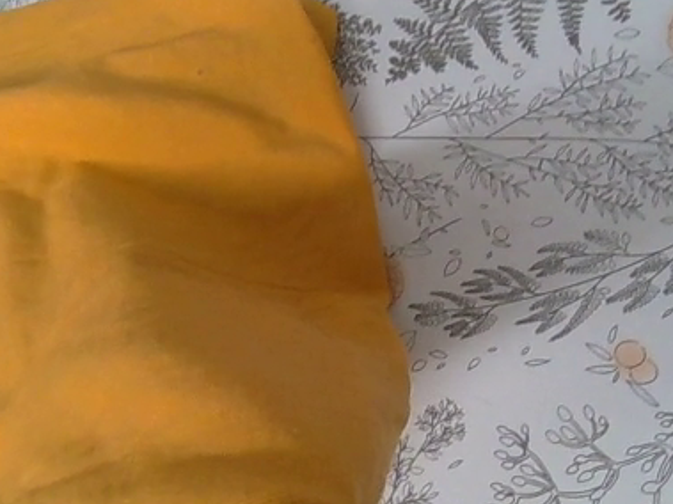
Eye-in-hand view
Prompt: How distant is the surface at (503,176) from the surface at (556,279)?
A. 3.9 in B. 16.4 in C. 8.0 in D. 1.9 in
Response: D

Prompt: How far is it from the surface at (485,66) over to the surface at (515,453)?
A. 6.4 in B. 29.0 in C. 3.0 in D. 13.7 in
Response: A

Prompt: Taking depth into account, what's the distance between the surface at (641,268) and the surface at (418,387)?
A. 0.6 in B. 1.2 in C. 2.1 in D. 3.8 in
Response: D

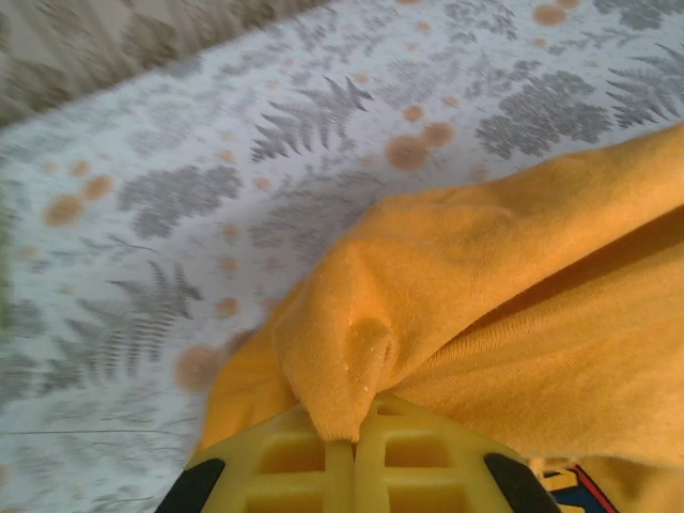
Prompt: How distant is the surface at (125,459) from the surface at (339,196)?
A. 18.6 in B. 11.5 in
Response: B

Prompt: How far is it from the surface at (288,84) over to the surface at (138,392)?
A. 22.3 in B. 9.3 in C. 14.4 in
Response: C

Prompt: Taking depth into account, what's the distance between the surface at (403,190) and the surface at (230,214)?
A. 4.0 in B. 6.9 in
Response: B

